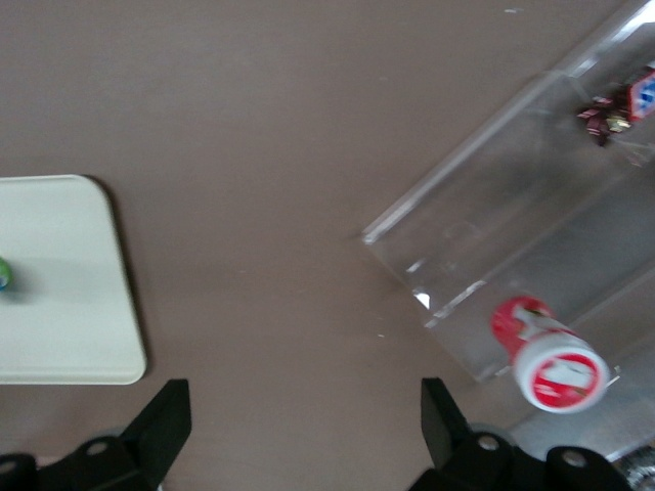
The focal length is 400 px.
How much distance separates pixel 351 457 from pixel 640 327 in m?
0.380

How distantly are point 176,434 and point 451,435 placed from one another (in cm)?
8.7

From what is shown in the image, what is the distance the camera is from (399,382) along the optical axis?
1.573 feet

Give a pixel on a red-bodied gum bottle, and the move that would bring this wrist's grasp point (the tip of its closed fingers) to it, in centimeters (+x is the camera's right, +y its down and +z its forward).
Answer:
(548,356), offset (15.4, 2.1, 10.7)

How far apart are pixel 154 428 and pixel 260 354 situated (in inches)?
15.03

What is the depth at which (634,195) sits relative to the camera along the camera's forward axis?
387 millimetres

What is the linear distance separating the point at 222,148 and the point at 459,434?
0.369m

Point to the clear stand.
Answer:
[532, 246]

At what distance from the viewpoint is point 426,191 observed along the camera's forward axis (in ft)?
1.326

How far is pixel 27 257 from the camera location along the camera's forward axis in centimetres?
46.3

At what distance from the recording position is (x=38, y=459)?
1.861 ft

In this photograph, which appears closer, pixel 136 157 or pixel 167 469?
pixel 167 469

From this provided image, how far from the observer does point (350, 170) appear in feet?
1.325

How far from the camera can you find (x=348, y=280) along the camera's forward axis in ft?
1.452

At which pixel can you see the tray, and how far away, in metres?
(61, 297), 0.477 metres

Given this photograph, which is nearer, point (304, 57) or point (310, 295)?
point (304, 57)

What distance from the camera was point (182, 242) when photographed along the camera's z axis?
44.4 cm

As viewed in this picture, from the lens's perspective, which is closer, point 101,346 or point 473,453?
point 473,453

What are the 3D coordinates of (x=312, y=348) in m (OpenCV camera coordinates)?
(-0.023, 0.123, 0.474)

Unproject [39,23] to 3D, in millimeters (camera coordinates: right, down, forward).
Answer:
(-286, -218, 383)
